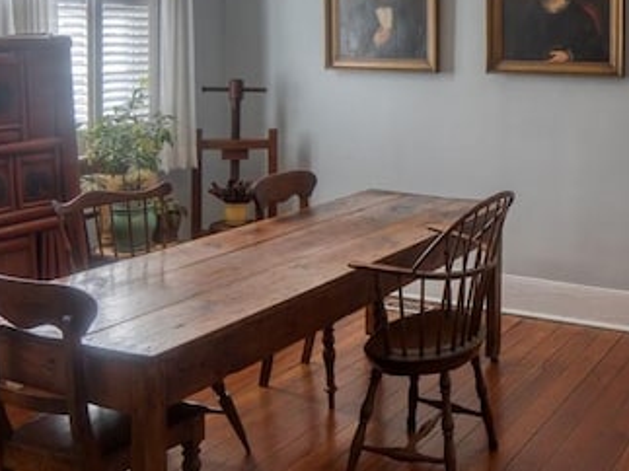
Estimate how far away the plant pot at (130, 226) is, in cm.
432.4
